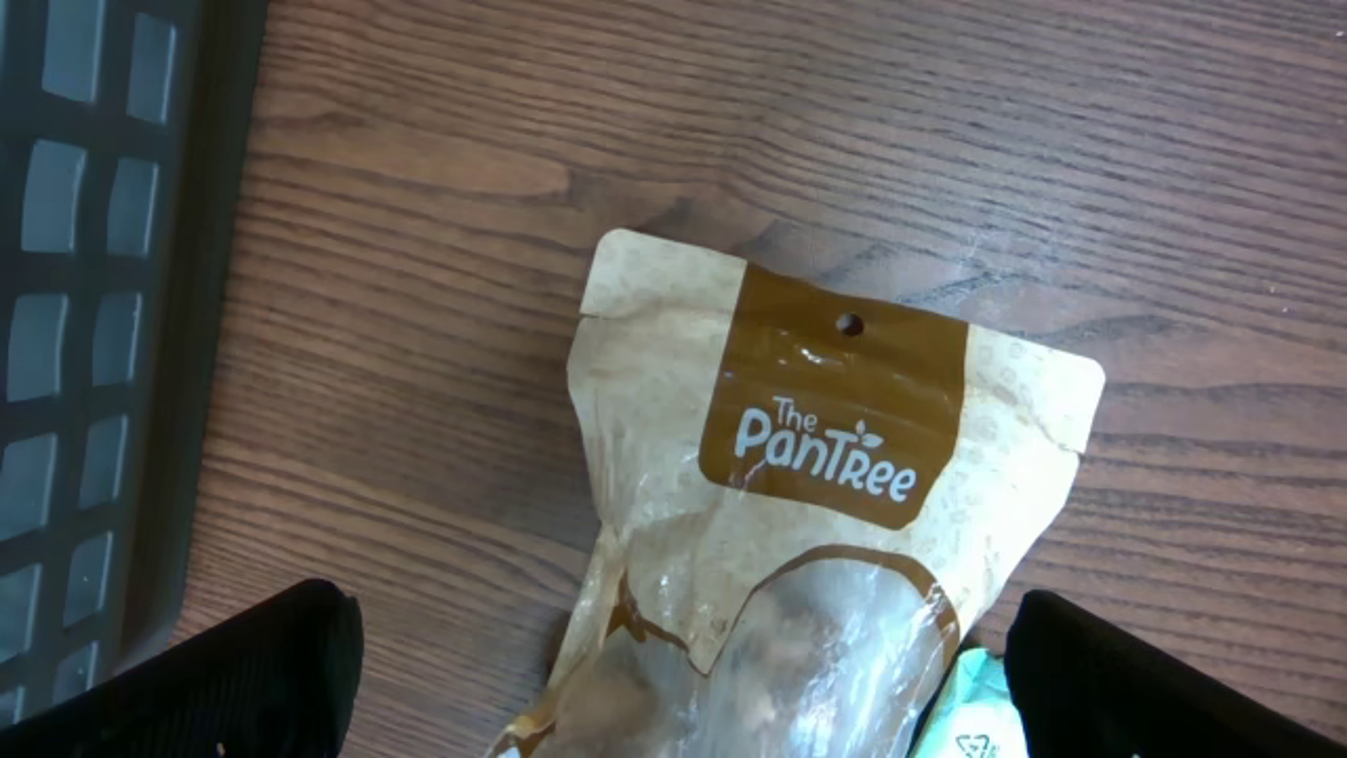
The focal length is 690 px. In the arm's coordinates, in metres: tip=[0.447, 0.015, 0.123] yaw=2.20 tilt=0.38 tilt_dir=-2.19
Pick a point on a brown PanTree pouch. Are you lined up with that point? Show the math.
Brown PanTree pouch: at (834, 439)
Going straight down, the gripper lands at: (713, 479)
Error right in the picture ≈ 0.031 m
Error up in the picture ≈ 0.011 m
Picture right, in the arm's axes = (cos(yaw), sin(yaw)) = (cos(2.20), sin(2.20)) = (-0.589, 0.808)
Picture up, in the arm's axes = (-sin(yaw), cos(yaw)) = (-0.808, -0.589)
Move = error right × picture right + error up × picture up = 0.031 × (-0.589, 0.808) + 0.011 × (-0.808, -0.589) = (-0.027, 0.019) m
New position = tip + move = (0.447, 0.015) + (-0.027, 0.019) = (0.420, 0.034) m
Length of the move = √((-0.027)² + 0.019²) = 0.033 m
Lined up (within 0.02 m)? 0.033 ≥ 0.02, so no
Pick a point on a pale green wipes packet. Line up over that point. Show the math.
Pale green wipes packet: at (960, 725)
Going straight down, the gripper lands at: (713, 479)
Error right in the picture ≈ 0.073 m
Error up in the picture ≈ -0.078 m
Picture right, in the arm's axes = (cos(yaw), sin(yaw)) = (cos(2.20), sin(2.20)) = (-0.589, 0.808)
Picture up, in the arm's axes = (-sin(yaw), cos(yaw)) = (-0.808, -0.589)
Move = error right × picture right + error up × picture up = 0.073 × (-0.589, 0.808) + (-0.078) × (-0.808, -0.589) = (0.020, 0.105) m
New position = tip + move = (0.447, 0.015) + (0.020, 0.105) = (0.467, 0.120) m
Length of the move = √(0.020² + 0.105²) = 0.107 m
Lined up before moving (within 0.02 m)? 0.107 ≥ 0.02, so no
